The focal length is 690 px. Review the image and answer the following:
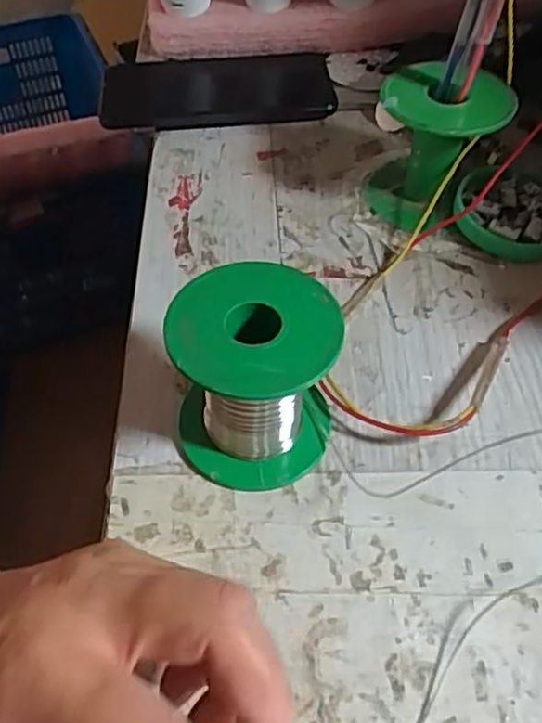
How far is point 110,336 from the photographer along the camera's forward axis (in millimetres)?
1266

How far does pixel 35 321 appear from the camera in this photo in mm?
1237

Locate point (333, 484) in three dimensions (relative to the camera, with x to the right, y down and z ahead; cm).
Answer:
(2.6, 5.2, 30.1)

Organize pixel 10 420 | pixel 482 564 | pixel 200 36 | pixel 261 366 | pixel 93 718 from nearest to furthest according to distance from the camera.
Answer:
pixel 93 718, pixel 261 366, pixel 482 564, pixel 200 36, pixel 10 420

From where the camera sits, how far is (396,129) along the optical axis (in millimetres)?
466

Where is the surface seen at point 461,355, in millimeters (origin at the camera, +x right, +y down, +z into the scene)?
(93, -4, 347)

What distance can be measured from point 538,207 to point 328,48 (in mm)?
221

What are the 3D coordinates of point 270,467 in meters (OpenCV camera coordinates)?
(-0.001, 0.045, 0.304)

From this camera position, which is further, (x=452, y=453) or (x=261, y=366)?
(x=452, y=453)

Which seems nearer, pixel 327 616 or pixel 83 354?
pixel 327 616

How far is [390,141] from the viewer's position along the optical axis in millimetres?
459

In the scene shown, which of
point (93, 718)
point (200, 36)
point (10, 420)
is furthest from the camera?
point (10, 420)

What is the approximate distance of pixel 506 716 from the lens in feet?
0.821

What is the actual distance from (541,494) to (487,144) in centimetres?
23.7

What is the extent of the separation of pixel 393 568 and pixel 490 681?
0.160 ft

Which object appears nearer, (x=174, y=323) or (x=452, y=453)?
(x=174, y=323)

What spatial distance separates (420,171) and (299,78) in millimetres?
201

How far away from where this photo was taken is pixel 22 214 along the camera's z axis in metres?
1.078

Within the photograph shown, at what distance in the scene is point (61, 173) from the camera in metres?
0.995

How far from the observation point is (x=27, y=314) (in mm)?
1232

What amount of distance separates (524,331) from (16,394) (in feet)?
3.488

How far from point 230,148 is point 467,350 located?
20.9 cm

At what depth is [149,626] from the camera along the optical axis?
0.188 m
